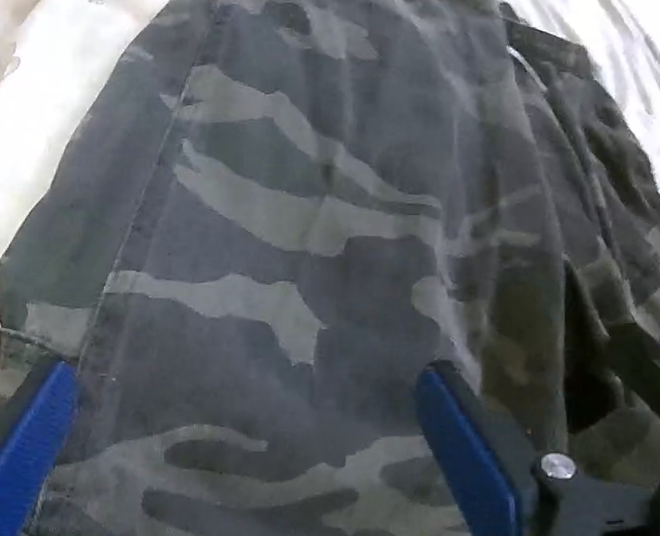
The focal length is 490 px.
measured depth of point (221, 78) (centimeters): 21.9
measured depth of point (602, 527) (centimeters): 6.3
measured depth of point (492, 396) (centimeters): 21.1
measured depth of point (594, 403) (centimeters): 22.4
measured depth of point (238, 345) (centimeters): 16.3
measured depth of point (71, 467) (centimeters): 11.0
